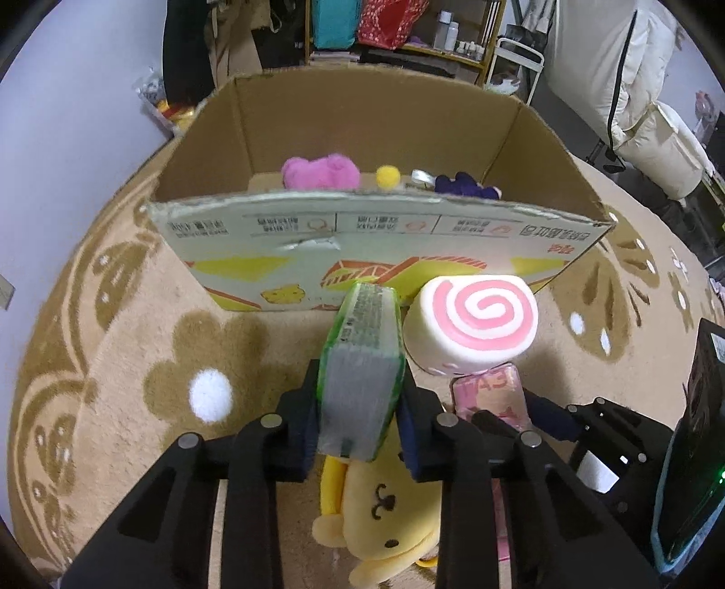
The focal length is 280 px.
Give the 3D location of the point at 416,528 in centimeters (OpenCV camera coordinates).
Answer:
(2.8, 11.1, 9.7)

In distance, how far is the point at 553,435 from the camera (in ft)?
0.422

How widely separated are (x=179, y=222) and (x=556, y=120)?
1.629 metres

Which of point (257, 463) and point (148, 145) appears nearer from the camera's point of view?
point (257, 463)

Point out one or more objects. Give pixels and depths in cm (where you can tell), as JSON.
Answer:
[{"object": "purple plush", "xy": [461, 185], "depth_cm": 21.5}, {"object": "pink-swirl roll cushion", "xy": [476, 326], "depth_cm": 14.0}, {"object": "beige rug", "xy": [113, 354]}, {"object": "green tissue pack", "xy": [362, 357], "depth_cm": 8.3}, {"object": "green light", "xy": [723, 475]}, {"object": "pale wall", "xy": [68, 91]}]

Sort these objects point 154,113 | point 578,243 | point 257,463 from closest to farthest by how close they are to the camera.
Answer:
point 257,463 < point 578,243 < point 154,113

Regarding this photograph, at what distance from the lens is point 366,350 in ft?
0.274

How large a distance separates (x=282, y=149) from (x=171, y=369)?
200 millimetres

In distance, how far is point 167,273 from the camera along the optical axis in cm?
19.3

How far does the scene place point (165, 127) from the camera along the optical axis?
2.776 ft

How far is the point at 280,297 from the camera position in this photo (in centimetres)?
16.7

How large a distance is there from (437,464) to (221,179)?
0.664ft

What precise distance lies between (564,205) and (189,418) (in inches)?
11.59

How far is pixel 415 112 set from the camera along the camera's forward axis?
19.1 centimetres

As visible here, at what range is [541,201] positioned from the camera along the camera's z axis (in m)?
0.178

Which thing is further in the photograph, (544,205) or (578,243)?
(544,205)

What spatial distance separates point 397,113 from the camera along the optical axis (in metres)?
0.192

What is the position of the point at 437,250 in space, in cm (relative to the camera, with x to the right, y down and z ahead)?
(3.8, -2.2, 13.0)
